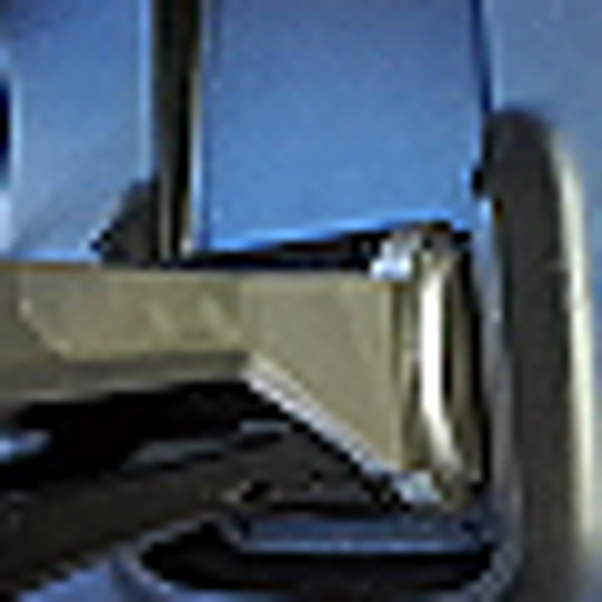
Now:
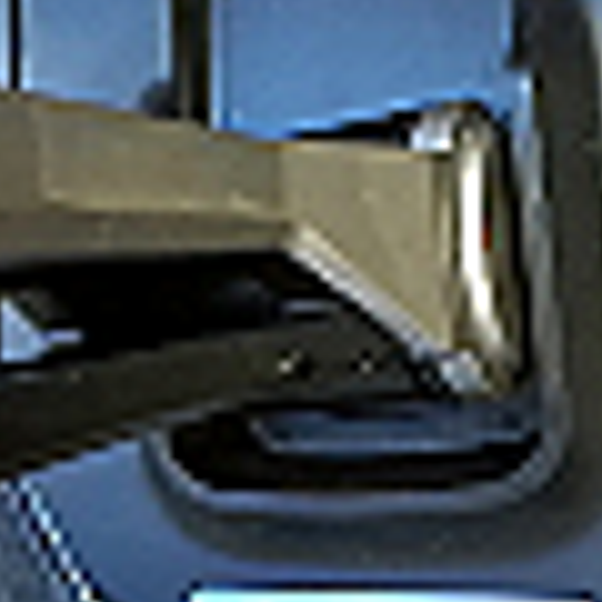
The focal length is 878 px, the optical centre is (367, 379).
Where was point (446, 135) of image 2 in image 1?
[407, 258]
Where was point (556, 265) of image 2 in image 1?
[516, 384]
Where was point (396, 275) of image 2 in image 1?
[350, 399]
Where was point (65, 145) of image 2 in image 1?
[19, 302]
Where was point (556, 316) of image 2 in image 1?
[513, 433]
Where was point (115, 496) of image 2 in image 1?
[76, 585]
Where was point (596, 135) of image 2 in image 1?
[557, 258]
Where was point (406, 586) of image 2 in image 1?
out of view
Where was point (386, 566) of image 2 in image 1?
out of view
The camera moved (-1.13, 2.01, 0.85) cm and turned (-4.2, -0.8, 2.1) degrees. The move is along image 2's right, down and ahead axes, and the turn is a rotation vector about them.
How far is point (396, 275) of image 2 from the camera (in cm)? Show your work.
In image 1: (350, 399)
Lens distortion: small
With the camera's turn undone = (350, 399) rotated by (4.2, 0.8, -2.1) degrees = (362, 335)
Shift in y = 335 - 275 = 60 px
Pixels from centre = 335 - 379 = -44 px
Depth = (focal length · move down - pixels from centre · move ahead) / shift = (878 · 2.01 - (-44) · 0.85) / 60 = (1764.78 - (-37.4)) / 60 = 1802.18 / 60 = 30.0 cm
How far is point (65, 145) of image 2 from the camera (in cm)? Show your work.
In image 1: (19, 302)
Lens distortion: small
With the camera's turn undone = (19, 302) rotated by (4.2, 0.8, -2.1) degrees = (26, 250)
Shift in y = 250 - 145 = 105 px
Pixels from centre = 250 - 379 = -129 px
Depth = (focal length · move down - pixels from centre · move ahead) / shift = (878 · 2.01 - (-129) · 0.85) / 105 = (1764.78 - (-109.65)) / 105 = 1874.43 / 105 = 17.9 cm
